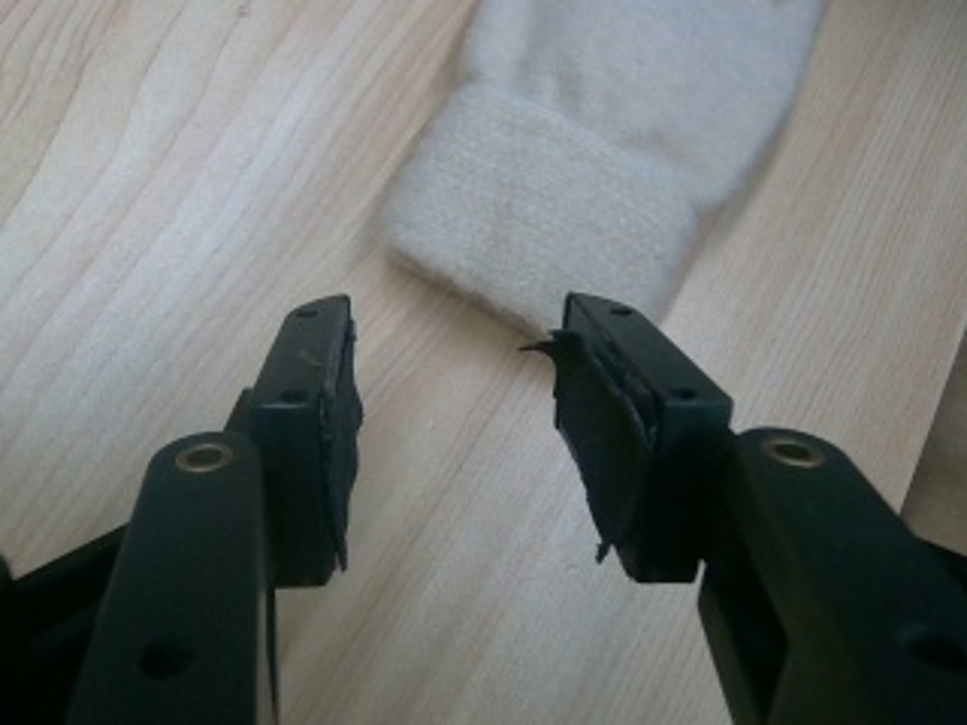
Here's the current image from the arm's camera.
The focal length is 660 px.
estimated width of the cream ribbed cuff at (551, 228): 0.072m
